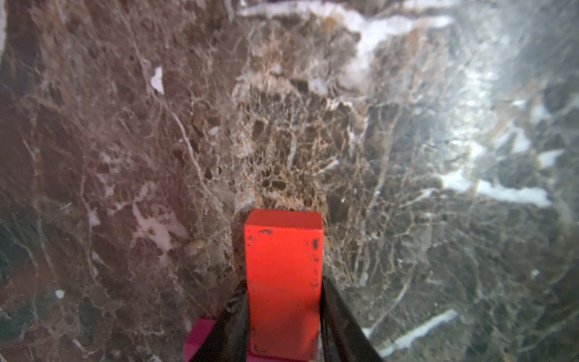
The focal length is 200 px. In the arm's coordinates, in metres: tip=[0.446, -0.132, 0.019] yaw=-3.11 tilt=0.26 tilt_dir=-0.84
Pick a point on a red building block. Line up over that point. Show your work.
Red building block: at (284, 266)
Spot straight below the gripper: (284, 290)
Offset right in the picture ≈ 0.002 m
Offset up in the picture ≈ 0.022 m
Picture right, in the arm's axes = (cos(yaw), sin(yaw)) = (cos(-3.11), sin(-3.11)) = (-1.000, -0.032)
Picture up, in the arm's axes = (-sin(yaw), cos(yaw)) = (0.032, -1.000)
Move = offset right × picture right + offset up × picture up = 0.002 × (-1.000, -0.032) + 0.022 × (0.032, -1.000) = (-0.001, -0.022) m
Target = tip + move = (0.446, -0.132) + (-0.001, -0.022) = (0.445, -0.154) m
Length of the move = √((-0.001)² + (-0.022)²) = 0.022 m
Lined up already (within 0.02 m)? 0.022 ≥ 0.02, so no
